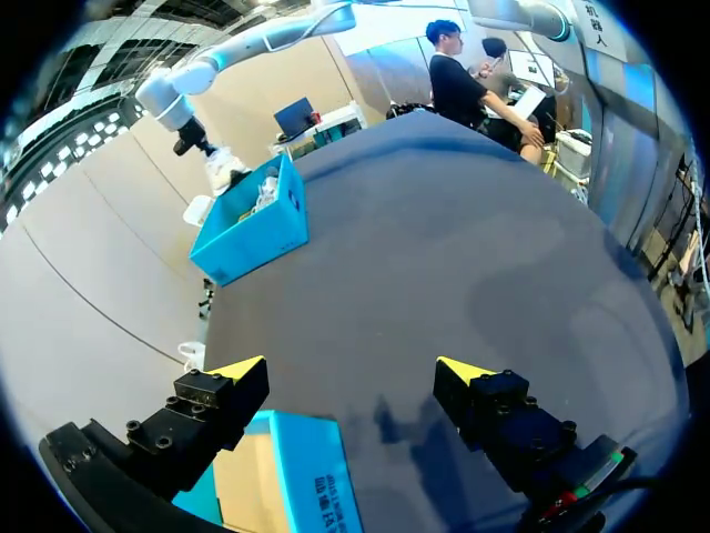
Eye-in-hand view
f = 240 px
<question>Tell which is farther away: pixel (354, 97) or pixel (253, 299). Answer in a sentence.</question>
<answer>Of the two, pixel (354, 97) and pixel (253, 299), the farther is pixel (354, 97).</answer>
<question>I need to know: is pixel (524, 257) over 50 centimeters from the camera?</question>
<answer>No.</answer>
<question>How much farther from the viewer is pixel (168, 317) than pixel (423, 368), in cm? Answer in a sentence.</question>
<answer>Along the viewing axis, pixel (168, 317) lies beyond pixel (423, 368) by 107.6 centimeters.</answer>
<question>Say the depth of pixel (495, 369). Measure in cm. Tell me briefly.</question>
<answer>Along the camera's viewing axis, pixel (495, 369) is 25.6 centimeters out.</answer>
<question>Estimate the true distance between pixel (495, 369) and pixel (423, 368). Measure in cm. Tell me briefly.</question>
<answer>As the crow flies, pixel (495, 369) to pixel (423, 368) is 10.4 centimeters.</answer>
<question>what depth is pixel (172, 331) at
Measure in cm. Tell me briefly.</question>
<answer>Pixel (172, 331) lies at roughly 135.8 centimeters from the camera.</answer>
